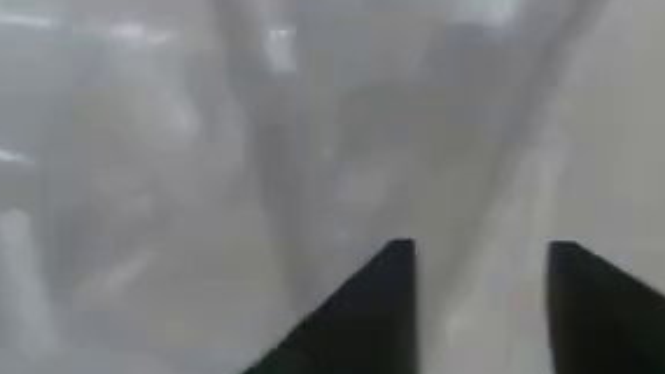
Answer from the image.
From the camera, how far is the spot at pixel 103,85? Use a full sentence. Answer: The camera is separated from the spot at pixel 103,85 by 0.346 m.
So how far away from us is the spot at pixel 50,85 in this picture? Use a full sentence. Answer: The distance from the camera to the spot at pixel 50,85 is 0.349 m.
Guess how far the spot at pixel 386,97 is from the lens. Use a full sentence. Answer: The photo places the spot at pixel 386,97 at a depth of 0.329 m.
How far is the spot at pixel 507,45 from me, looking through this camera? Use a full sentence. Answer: In this image, the depth of the spot at pixel 507,45 is roughly 0.317 m.
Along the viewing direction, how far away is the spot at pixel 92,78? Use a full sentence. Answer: Along the camera's viewing axis, the spot at pixel 92,78 is 0.346 m out.
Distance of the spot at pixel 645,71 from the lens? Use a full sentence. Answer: The photo places the spot at pixel 645,71 at a depth of 0.311 m.
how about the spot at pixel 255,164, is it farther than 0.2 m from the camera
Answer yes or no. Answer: yes
